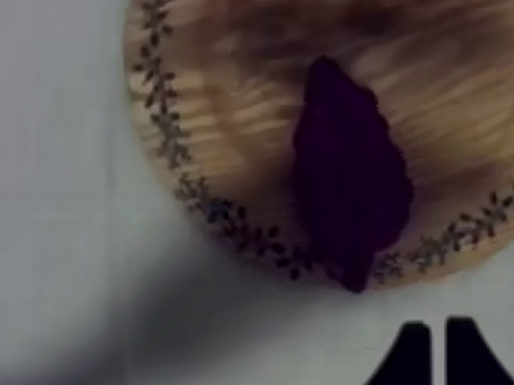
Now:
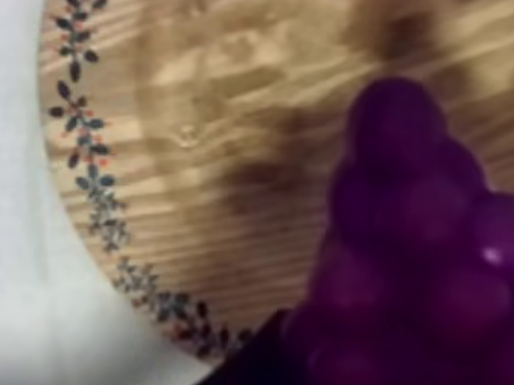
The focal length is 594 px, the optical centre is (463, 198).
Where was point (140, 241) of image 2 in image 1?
[197, 160]
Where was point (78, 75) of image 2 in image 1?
[157, 42]
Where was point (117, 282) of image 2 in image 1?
[178, 192]
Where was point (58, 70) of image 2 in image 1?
[142, 39]
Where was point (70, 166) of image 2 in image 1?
[146, 106]
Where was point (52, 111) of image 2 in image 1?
[134, 67]
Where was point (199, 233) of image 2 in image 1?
[242, 155]
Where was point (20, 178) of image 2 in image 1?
[101, 119]
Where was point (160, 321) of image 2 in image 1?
[209, 222]
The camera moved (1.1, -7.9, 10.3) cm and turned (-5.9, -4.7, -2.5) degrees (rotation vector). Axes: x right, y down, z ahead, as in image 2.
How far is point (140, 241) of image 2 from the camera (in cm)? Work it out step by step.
Match in image 1: (197, 160)
Lens distortion: too large to triangulate
Estimated depth ≈ 22.2 cm
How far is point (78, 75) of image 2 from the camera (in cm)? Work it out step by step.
Match in image 1: (157, 42)
Lens distortion: too large to triangulate
Estimated depth ≈ 20.4 cm
